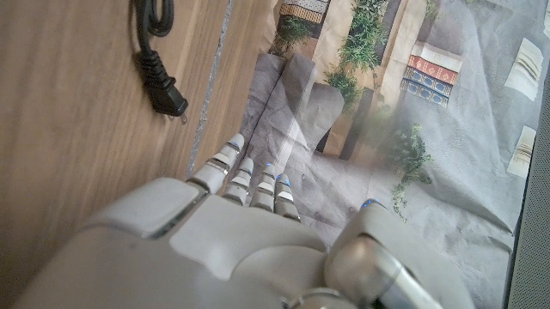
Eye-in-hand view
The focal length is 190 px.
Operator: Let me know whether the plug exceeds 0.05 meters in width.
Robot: No
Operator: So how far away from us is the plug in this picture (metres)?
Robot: 0.159 meters
